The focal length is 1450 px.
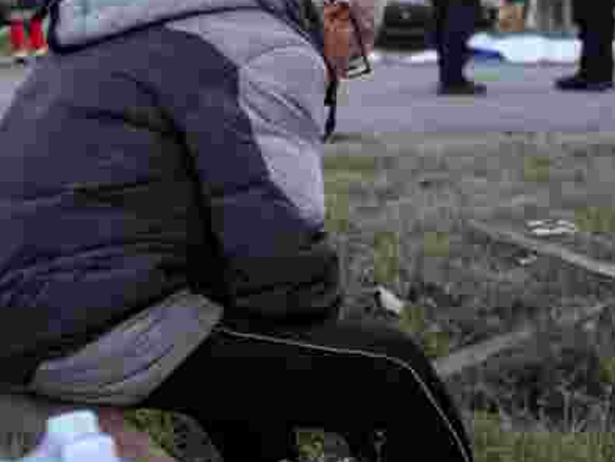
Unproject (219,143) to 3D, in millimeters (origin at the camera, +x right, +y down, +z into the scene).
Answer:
(-139, -141, 2369)

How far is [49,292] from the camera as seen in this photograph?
2450 mm

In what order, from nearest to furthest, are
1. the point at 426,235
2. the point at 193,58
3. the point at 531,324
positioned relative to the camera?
the point at 193,58, the point at 531,324, the point at 426,235

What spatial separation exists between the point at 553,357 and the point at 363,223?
1.35 meters

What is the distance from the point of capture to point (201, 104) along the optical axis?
238 cm

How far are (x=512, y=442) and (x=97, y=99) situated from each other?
1.60m

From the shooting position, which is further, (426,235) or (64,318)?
(426,235)

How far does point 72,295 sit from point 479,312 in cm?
252

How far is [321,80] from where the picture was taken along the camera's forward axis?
247 cm

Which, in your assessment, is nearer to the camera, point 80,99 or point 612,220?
point 80,99

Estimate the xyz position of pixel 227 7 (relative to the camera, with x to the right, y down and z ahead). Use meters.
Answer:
(-0.13, -0.38, 2.46)

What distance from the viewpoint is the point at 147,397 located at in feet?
8.65

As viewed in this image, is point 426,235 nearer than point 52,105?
No

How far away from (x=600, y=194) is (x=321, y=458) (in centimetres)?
290

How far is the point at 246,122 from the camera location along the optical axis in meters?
2.38

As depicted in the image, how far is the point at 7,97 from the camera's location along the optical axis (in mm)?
9568

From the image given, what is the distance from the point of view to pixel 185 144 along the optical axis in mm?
2438

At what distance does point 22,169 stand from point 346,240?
2856 millimetres

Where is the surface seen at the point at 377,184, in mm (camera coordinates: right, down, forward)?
(301, -201, 6234)

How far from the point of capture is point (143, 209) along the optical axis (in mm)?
2456

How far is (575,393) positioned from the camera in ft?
13.5

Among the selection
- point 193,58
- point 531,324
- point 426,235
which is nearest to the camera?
point 193,58

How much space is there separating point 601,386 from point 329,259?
192 centimetres
